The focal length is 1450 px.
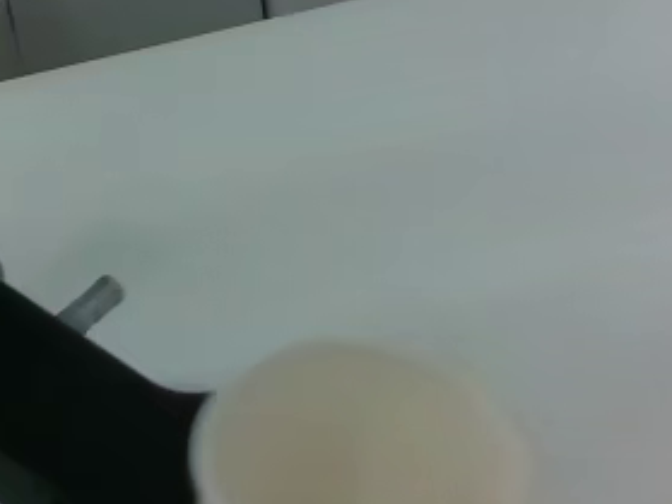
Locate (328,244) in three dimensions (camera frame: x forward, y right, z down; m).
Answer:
(0.588, -0.003, -0.003)

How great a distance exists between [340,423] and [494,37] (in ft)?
1.378

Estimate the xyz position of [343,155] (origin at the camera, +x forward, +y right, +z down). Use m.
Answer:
(0.654, 0.003, -0.043)

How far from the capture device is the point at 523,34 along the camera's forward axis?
2.470ft

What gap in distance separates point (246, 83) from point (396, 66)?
7.4cm

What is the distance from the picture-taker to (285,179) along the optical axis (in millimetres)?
639

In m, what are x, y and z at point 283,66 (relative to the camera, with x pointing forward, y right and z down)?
(0.743, -0.027, -0.094)

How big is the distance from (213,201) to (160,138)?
0.070 meters

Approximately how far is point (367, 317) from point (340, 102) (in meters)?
0.187

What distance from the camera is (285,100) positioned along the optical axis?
0.709 metres

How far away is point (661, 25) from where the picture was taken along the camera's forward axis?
749 mm

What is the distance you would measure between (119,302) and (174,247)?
5.1 cm

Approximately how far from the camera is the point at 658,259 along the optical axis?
1.847 feet

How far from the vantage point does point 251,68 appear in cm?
74.3

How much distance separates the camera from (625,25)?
0.752 meters

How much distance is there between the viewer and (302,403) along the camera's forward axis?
366 mm

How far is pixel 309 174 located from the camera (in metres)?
0.640

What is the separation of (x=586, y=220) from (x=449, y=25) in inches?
8.41
